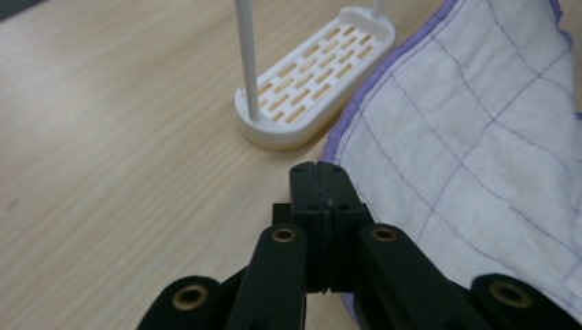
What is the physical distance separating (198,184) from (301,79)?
0.119m

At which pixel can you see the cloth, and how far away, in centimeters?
(466, 138), 22.2 centimeters

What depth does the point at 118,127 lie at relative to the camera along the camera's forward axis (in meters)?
0.237

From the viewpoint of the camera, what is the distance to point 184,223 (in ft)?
0.654

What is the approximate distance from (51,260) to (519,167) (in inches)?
12.81

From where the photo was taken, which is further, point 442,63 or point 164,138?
point 164,138

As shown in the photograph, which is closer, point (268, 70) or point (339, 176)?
point (339, 176)

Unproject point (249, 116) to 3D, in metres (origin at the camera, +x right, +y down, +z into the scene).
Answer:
(-0.030, -0.035, 0.211)

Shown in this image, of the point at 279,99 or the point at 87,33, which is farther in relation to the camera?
the point at 87,33

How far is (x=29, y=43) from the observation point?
0.283 metres

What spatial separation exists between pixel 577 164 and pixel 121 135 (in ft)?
1.126

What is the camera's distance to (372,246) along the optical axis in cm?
6.9

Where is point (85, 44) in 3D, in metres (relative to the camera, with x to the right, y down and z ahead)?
(-0.197, -0.115, 0.283)

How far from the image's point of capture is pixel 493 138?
227mm

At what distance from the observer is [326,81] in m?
0.246

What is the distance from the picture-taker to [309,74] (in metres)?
0.250

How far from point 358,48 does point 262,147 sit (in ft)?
0.419

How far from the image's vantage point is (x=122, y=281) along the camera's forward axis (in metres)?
0.181
